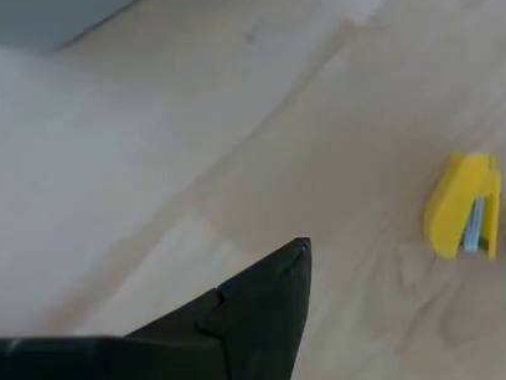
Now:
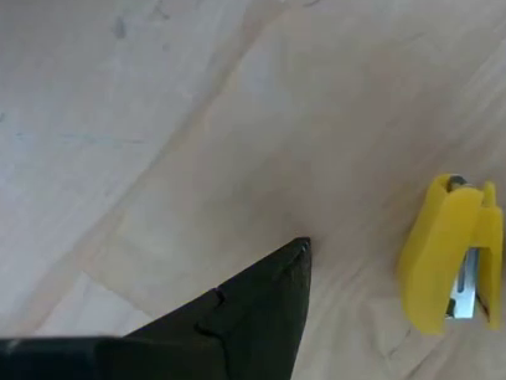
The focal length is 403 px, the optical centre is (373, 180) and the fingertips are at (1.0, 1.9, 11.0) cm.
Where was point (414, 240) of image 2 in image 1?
[439, 192]
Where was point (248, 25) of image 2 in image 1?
[332, 43]
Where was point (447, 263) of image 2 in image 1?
[461, 208]
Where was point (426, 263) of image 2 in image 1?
[447, 204]
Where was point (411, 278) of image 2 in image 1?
[434, 217]
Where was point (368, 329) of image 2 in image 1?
[398, 267]
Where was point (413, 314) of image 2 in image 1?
[436, 242]
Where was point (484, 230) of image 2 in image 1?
[488, 185]
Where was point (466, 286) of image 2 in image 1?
[474, 224]
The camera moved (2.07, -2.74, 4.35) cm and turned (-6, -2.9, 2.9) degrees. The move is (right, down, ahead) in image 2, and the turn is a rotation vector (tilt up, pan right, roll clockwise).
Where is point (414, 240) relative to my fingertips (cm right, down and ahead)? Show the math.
In image 1: (439, 192)
Lens distortion: small
With the camera's turn undone = (439, 192) rotated by (6, 2.9, -2.9) degrees = (460, 146)
Disparity in y = 146 - 240 = -94 px
Pixels from centre = 146 - 180 = -34 px
Depth = (focal length * move down - pixels from centre * move ahead) / disparity = (403 * (-2.74) - (-34) * 4.35) / (-94) = (-1104.22 - (-147.9)) / (-94) = -956.32 / (-94) = 10.2 cm
Right of the camera = (x - centre x) * depth / focal length = (414 - 373) * 10.2 / 403 = 1.0 cm
Down from the camera = (y - centre y) * depth / focal length = (240 - 180) * 10.2 / 403 = 1.5 cm
From the fingertips = (right, down, depth) - fingertips = (1.0, 1.5, 10.2) - (1.0, 1.9, 11.0) = (0.0, -0.4, -0.8) cm
Would the fingertips close on that exact spot? yes
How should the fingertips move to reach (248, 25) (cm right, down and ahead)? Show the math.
In image 1: (332, 43)
Lens distortion: small
With the camera's turn undone = (332, 43) rotated by (6, 2.9, -2.9) degrees = (343, -3)
Disparity in x = 343 - 248 = 95 px
Pixels from centre = 343 - 373 = -30 px
Depth = (focal length * move right - pixels from centre * move ahead) / disparity = (403 * 2.07 - (-30) * 4.35) / 95 = (834.21 - (-130.5)) / 95 = 964.71 / 95 = 10.2 cm
Right of the camera = (x - centre x) * depth / focal length = (248 - 373) * 10.2 / 403 = -3.2 cm
Down from the camera = (y - centre y) * depth / focal length = (25 - 180) * 10.2 / 403 = -3.9 cm
From the fingertips = (right, down, depth) - fingertips = (-3.2, -3.9, 10.2) - (1.0, 1.9, 11.0) = (-4.2, -5.8, -0.8) cm
Would the fingertips close on that exact spot? no
